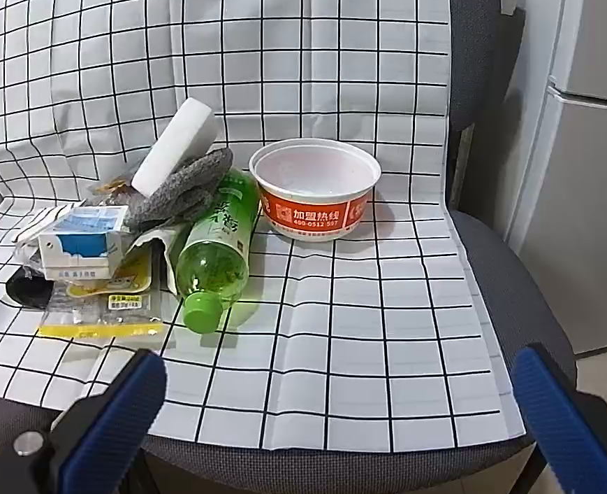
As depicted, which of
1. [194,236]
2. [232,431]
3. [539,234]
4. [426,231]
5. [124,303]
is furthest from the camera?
[539,234]

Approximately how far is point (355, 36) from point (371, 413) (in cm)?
40.8

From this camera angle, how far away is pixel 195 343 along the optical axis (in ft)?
1.169

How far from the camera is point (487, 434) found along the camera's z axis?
0.277 meters

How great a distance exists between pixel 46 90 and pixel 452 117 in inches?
20.91

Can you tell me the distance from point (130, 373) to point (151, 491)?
1.208 ft

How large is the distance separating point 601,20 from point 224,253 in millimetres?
520

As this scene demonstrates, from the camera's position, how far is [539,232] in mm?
594

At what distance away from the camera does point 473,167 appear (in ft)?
2.348

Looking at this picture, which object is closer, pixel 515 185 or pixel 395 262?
pixel 395 262

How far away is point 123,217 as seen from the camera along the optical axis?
0.398 metres

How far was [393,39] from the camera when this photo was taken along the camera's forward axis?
0.465 metres

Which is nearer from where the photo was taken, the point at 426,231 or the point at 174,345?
the point at 174,345

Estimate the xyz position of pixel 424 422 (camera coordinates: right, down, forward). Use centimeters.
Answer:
(8.8, 13.1, 29.3)

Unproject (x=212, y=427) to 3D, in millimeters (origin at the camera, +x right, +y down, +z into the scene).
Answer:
(-68, 132, 292)

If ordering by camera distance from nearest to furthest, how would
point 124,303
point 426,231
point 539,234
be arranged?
1. point 124,303
2. point 426,231
3. point 539,234

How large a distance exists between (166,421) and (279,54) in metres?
0.408

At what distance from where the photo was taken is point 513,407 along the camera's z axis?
28.8 centimetres

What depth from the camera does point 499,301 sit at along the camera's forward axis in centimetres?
38.4

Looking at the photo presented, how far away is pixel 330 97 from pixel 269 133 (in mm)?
89

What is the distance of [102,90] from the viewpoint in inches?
18.56

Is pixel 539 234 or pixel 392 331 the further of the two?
pixel 539 234

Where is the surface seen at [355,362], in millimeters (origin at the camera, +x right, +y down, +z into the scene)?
(41, 94, 341)
